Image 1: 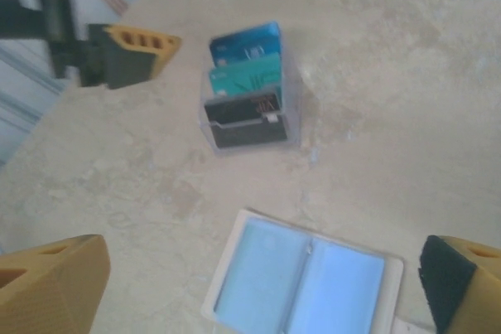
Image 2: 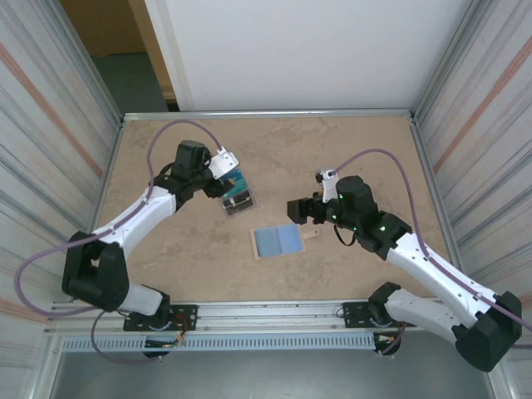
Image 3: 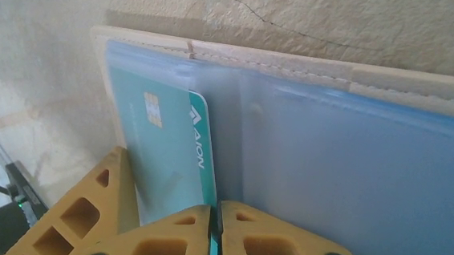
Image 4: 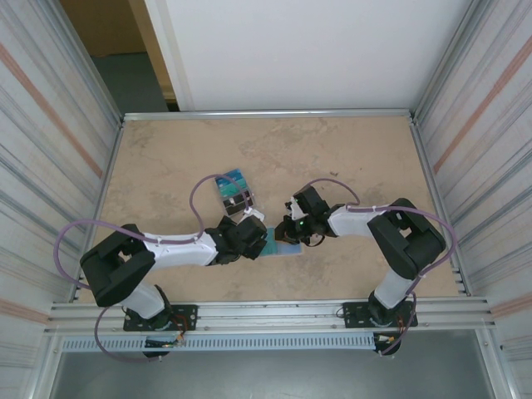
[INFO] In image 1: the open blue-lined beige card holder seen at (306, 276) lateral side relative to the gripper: right
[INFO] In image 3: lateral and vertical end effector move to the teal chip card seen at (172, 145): 0.015 m to the left / 0.012 m up
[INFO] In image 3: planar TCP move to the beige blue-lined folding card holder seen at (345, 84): 0.026 m to the right / 0.047 m up
